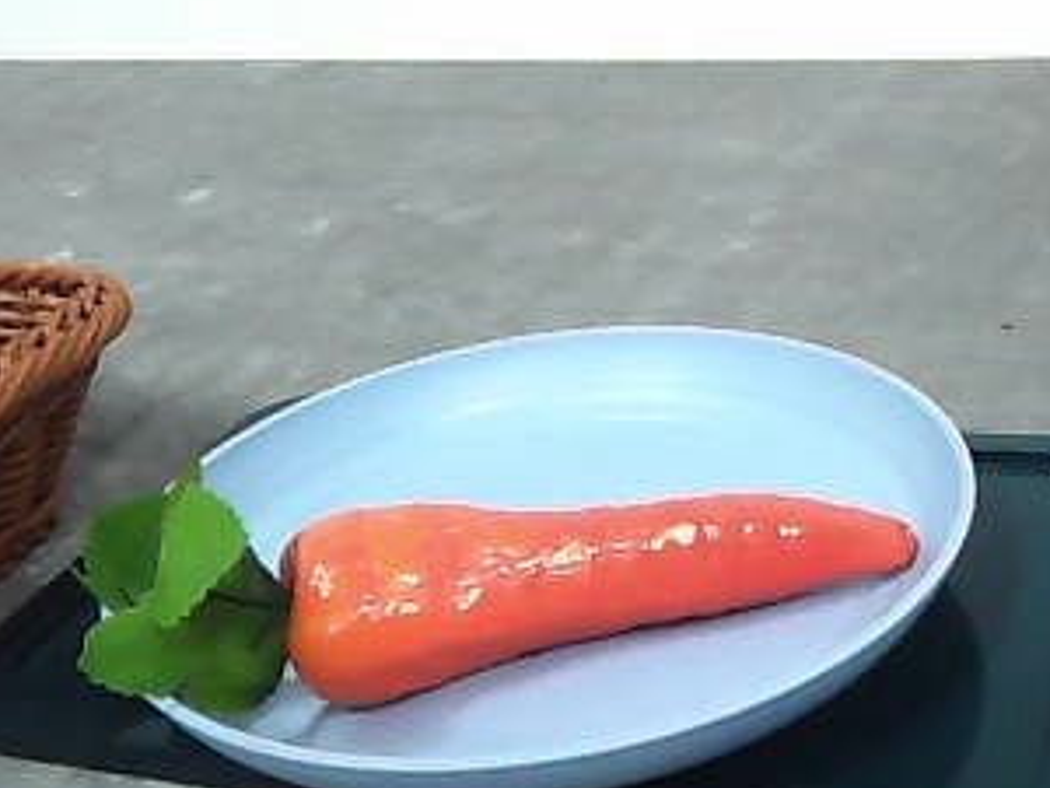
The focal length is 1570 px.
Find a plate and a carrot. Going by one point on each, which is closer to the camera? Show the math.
Plate: at (593, 415), depth ≈ 43.7 cm
Carrot: at (421, 590), depth ≈ 32.9 cm
Comparison: 32.9 < 43.7
Closer to the camera: carrot
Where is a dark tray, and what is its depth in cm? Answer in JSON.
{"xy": [957, 772], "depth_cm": 31.5}
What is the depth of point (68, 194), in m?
0.687
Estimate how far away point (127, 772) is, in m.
0.348
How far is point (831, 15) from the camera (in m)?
0.747
